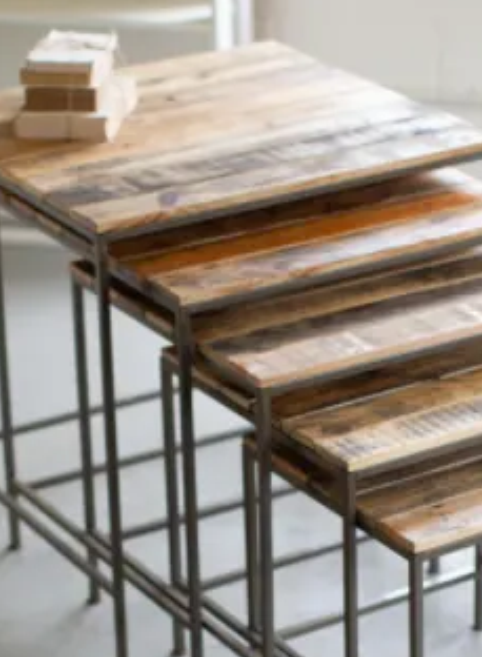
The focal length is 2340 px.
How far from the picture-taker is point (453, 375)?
14.3 feet

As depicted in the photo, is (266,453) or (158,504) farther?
(158,504)

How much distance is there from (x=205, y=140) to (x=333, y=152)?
27 centimetres

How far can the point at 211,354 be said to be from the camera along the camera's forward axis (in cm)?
423

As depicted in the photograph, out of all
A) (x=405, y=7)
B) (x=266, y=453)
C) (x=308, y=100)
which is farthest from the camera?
(x=405, y=7)

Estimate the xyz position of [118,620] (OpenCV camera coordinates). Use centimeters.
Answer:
(-24, 58, 465)

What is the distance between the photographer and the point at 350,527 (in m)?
4.04

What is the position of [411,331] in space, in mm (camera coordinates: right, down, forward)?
(312, 6, 4294)

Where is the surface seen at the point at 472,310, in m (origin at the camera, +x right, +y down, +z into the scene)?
(0.43, -0.03, 4.39)

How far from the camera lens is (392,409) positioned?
422 centimetres

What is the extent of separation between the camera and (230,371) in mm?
4176

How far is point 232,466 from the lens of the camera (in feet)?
18.0

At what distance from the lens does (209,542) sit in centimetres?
514

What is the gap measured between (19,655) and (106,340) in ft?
2.48

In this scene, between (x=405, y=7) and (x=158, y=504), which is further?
(x=405, y=7)

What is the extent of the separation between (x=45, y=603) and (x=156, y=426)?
828 millimetres

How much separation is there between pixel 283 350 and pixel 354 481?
12.1 inches

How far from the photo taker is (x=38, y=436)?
18.6 ft

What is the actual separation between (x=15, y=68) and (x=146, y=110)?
2056 millimetres

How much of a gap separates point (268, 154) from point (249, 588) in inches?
33.5

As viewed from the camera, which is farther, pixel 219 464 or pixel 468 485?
pixel 219 464

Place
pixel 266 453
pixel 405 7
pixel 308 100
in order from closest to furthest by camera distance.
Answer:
pixel 266 453, pixel 308 100, pixel 405 7

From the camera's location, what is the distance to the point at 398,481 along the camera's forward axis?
4.20 m
